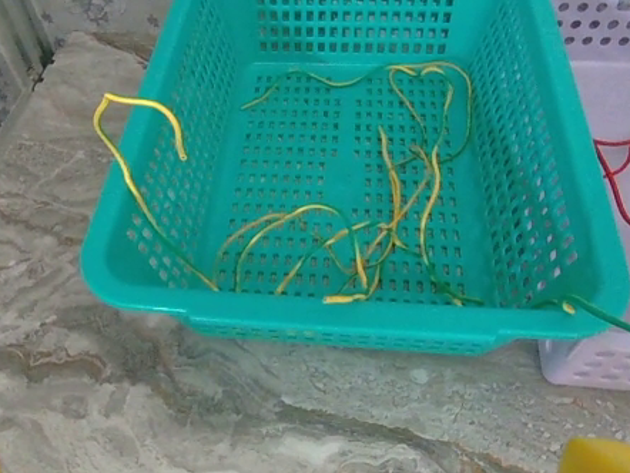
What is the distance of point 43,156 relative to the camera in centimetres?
46.2

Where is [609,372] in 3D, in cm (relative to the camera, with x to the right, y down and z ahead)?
(16.1, 7.5, 31.6)

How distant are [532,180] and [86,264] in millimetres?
260

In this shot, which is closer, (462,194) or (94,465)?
(94,465)

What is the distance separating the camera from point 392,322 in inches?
9.89

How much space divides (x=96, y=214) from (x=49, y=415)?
5.41 inches

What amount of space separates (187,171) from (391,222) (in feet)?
0.490

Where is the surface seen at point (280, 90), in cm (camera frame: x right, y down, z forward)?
(-3.2, -12.9, 50.1)

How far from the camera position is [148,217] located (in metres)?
0.316

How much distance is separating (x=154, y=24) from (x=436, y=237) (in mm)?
359

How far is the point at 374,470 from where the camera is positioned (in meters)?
0.313

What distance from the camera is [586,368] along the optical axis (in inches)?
12.43

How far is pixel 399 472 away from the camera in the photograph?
0.312 m

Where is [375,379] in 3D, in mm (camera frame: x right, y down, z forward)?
(37, 88, 345)

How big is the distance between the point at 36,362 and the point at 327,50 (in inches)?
14.00

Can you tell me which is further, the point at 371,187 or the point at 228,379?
the point at 371,187

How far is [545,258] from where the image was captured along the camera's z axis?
0.318 m

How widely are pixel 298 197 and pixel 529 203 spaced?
0.162 meters

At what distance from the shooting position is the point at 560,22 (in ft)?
1.620

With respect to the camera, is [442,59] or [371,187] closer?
[371,187]

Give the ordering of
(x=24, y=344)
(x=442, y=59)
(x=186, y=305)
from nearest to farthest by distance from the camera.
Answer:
1. (x=186, y=305)
2. (x=24, y=344)
3. (x=442, y=59)

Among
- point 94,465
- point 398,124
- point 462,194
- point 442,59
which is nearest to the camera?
point 94,465

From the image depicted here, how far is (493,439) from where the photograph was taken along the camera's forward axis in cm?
32.4
